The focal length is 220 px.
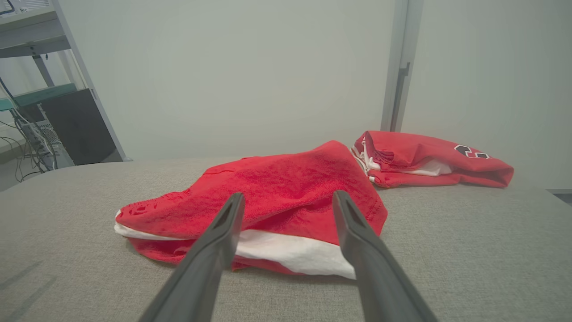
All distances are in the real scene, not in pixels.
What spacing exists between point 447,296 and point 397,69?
0.629 m

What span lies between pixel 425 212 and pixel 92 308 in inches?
14.44

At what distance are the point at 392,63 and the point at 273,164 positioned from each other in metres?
0.604

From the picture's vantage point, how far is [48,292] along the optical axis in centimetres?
21.1

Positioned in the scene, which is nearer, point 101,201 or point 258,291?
point 258,291

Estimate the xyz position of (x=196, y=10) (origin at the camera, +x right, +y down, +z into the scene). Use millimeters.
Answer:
(-241, -458, 589)

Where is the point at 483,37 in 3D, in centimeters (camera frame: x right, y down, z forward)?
(52.4, -37.3, 55.4)

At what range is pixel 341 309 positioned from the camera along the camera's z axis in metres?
0.179

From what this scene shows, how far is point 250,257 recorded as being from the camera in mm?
189

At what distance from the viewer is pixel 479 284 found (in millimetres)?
188

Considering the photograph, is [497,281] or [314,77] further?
[314,77]

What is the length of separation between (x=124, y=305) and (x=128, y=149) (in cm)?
83.0

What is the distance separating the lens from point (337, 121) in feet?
2.341

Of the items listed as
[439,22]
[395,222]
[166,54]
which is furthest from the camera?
[166,54]

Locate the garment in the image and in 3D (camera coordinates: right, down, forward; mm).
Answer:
(277, 197), at (-7, 17, 197)

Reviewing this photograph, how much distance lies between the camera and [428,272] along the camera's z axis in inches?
7.90

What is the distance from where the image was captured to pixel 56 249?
0.262 metres

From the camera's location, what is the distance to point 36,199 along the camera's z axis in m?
0.386
